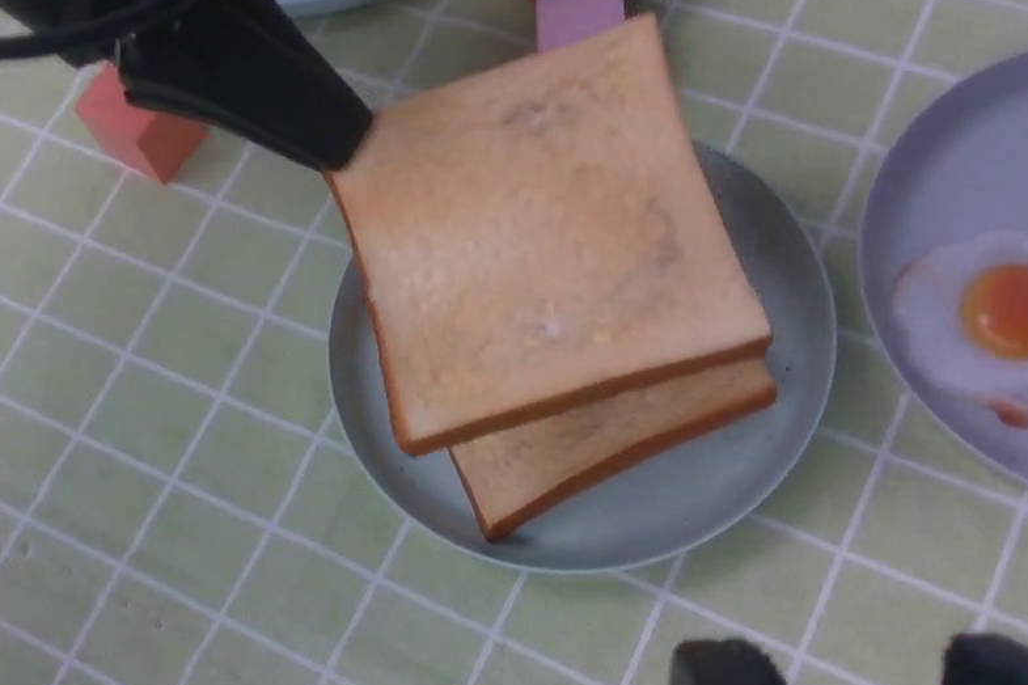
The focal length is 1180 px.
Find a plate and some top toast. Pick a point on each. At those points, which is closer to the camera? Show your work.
Plate: pixel (1023, 151), depth: about 45.1 cm
Top toast: pixel (546, 256), depth: about 38.0 cm
Comparison: 38.0 < 45.1
Closer to the camera: top toast
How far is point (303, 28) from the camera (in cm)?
54.4
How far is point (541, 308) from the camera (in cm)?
37.6
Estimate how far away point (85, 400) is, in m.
0.497
